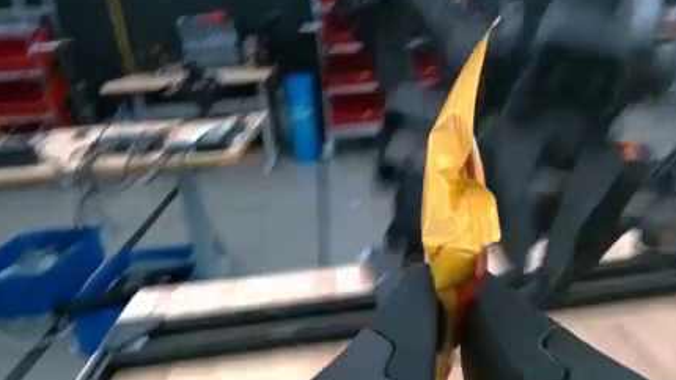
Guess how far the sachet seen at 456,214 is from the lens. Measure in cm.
Somewhere near 9.2cm.
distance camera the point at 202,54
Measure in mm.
Somewhere near 3967mm.
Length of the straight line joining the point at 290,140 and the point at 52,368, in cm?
I get 252.4cm.
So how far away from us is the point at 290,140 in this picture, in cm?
Estimated at 423.0cm.
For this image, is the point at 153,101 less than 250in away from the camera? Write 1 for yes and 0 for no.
1
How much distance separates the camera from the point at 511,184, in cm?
23.1cm or so.
